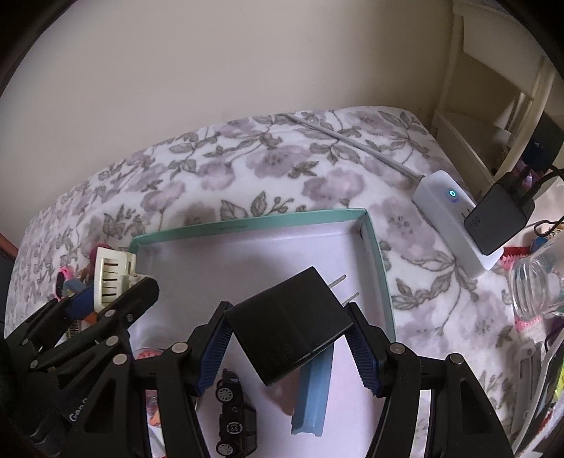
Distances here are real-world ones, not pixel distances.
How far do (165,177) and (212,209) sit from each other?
0.12 meters

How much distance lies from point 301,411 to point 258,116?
376 mm

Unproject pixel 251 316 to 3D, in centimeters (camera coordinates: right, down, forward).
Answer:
(-1.6, 3.1, 9.5)

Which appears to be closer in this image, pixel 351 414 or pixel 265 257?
pixel 351 414

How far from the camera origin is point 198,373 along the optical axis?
6.5cm

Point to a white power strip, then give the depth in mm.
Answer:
(455, 226), 159 mm

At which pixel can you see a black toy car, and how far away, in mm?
(233, 419), 107 mm

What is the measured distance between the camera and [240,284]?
182 mm

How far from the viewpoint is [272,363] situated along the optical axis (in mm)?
85

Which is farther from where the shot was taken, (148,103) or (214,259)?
(148,103)

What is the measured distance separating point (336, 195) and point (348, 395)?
18.6 centimetres

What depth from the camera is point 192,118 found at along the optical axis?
31.3 cm

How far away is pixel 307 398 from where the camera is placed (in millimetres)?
101

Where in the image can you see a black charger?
(497, 218)

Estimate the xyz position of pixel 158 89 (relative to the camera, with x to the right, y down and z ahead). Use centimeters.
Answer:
(-22.0, -27.5, 24.9)

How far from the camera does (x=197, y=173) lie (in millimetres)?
258

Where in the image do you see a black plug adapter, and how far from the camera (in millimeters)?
[289, 324], 93 millimeters

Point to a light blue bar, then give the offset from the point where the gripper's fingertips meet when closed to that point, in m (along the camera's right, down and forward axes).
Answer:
(314, 395), offset (0.015, 0.046, -0.027)

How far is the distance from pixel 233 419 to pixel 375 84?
0.48m

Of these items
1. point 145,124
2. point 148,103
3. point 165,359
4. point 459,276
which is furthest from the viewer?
point 145,124

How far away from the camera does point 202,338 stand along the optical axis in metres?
0.08

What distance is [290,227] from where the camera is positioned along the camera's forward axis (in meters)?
0.19
